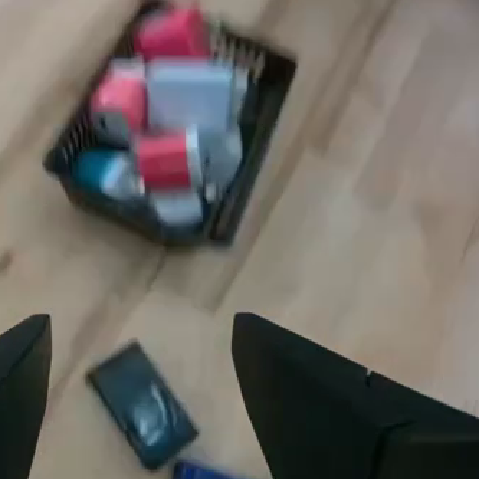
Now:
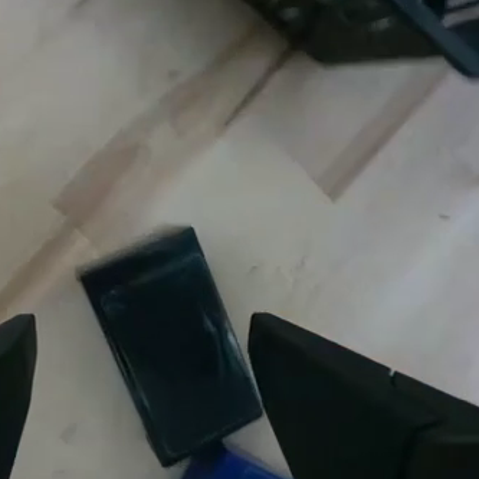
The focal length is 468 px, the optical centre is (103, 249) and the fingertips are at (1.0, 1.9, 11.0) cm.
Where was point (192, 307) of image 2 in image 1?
[148, 383]
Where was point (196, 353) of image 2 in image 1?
[155, 407]
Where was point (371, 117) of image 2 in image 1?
[220, 273]
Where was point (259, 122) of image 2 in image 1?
[163, 287]
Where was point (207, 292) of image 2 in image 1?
[155, 373]
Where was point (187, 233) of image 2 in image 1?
[136, 343]
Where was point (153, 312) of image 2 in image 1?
[126, 384]
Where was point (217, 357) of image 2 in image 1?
[167, 409]
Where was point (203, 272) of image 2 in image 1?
[149, 363]
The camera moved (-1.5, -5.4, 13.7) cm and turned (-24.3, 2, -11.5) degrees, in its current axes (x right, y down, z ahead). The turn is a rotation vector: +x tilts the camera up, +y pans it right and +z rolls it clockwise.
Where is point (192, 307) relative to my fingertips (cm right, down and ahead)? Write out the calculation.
Same point in image 1: (148, 383)
Lens distortion: small
Without the rotation = (148, 383) rotated by (24.3, -2, 11.5) degrees = (123, 186)
Shift in y = 186 − 307 = -121 px
Pixels from centre = 186 − 249 = -63 px
Depth = (focal length × move down − pixels from centre × move ahead) ÷ shift = (468 × (-5.4) − (-63) × 13.7) ÷ (-121) = (-2527.2 − (-863.1)) ÷ (-121) = -1664.1 ÷ (-121) = 13.8 cm
Right of the camera = (x − centre x) × depth ÷ focal length = (192 − 103) × 13.8 ÷ 468 = 2.6 cm
Down from the camera = (y − centre y) × depth ÷ focal length = (307 − 249) × 13.8 ÷ 468 = 1.7 cm
From the fingertips = (right, down, depth) − fingertips = (2.6, 1.7, 13.8) − (1.0, 1.9, 11.0) = (1.6, -0.2, 2.8) cm
Is that point where the fingertips would close? no
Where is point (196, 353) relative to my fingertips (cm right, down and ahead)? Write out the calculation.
Same point in image 1: (155, 407)
Lens distortion: small
Without the rotation = (155, 407) rotated by (24.3, -2, 11.5) degrees = (125, 209)
Shift in y = 209 − 353 = -144 px
Pixels from centre = 209 − 249 = -40 px
Depth = (focal length × move down − pixels from centre × move ahead) ÷ shift = (468 × (-5.4) − (-40) × 13.7) ÷ (-144) = (-2527.2 − (-548)) ÷ (-144) = -1979.2 ÷ (-144) = 13.7 cm
Right of the camera = (x − centre x) × depth ÷ focal length = (196 − 103) × 13.7 ÷ 468 = 2.7 cm
Down from the camera = (y − centre y) × depth ÷ focal length = (353 − 249) × 13.7 ÷ 468 = 3.0 cm
From the fingertips = (right, down, depth) − fingertips = (2.7, 3.0, 13.7) − (1.0, 1.9, 11.0) = (1.7, 1.1, 2.7) cm
Is that point where the fingertips would close? no
